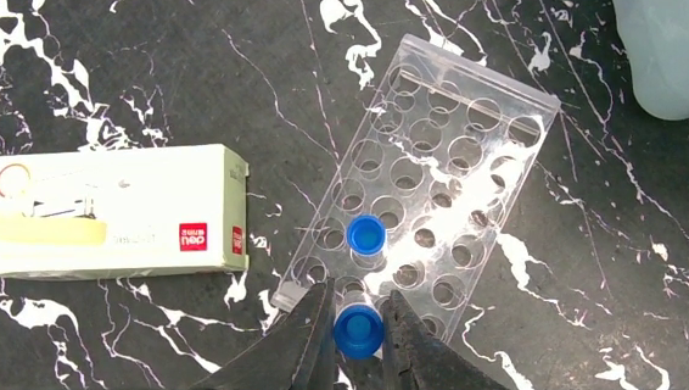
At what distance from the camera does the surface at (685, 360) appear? 23.0 cm.
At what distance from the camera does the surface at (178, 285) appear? 26.2 cm.
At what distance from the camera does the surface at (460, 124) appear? 25.9 cm.
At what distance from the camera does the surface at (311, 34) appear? 28.0 cm.
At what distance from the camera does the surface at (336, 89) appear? 27.3 cm.
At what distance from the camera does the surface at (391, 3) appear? 27.9 cm.
